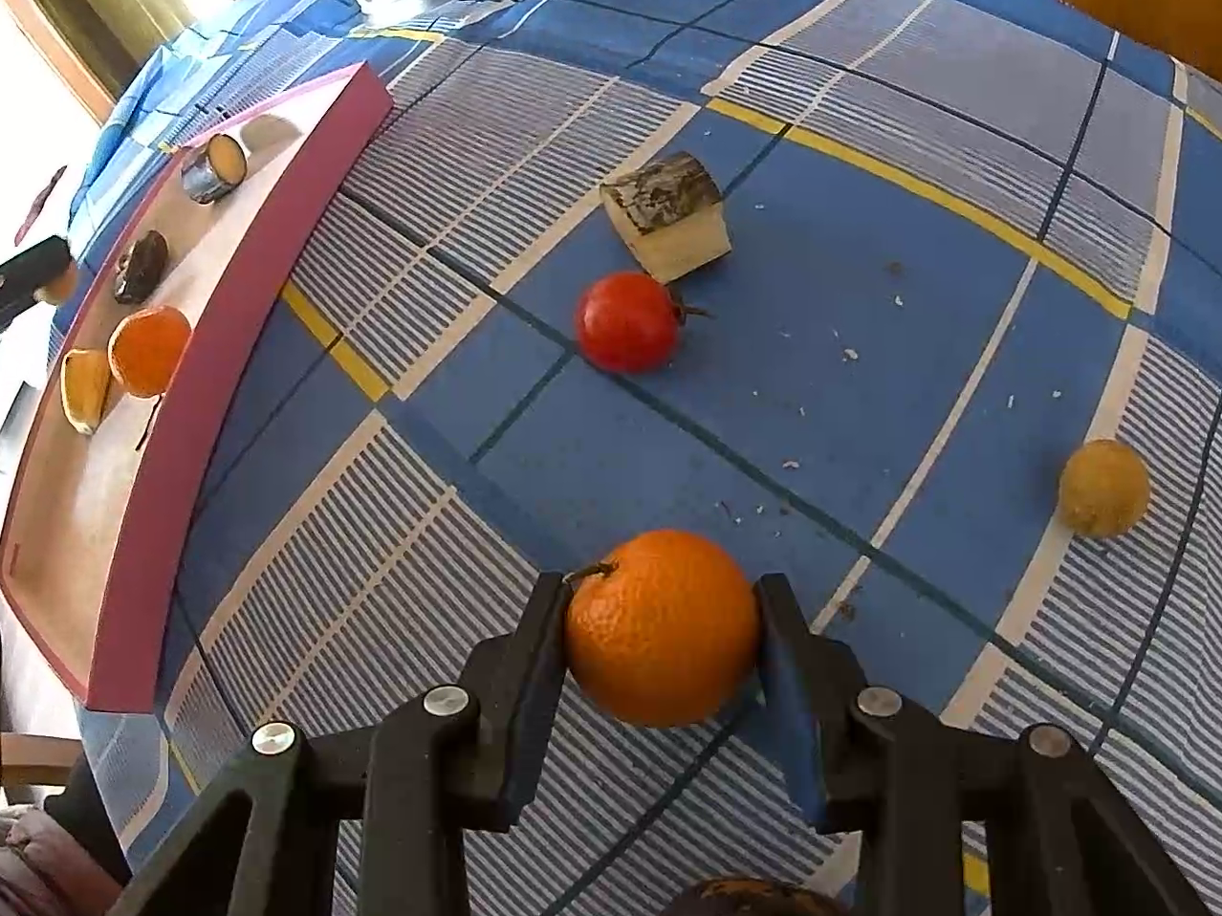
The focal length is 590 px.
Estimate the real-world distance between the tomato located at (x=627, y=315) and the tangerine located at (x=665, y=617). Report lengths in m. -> approx 0.07 m
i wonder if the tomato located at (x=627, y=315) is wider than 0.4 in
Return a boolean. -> True
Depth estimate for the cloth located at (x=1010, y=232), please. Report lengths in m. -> About 0.15 m.
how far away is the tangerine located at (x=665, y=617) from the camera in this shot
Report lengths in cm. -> About 10 cm from the camera.
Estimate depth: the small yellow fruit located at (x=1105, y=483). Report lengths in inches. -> Roughly 4 in.
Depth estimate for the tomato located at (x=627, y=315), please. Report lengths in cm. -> Estimated at 14 cm.
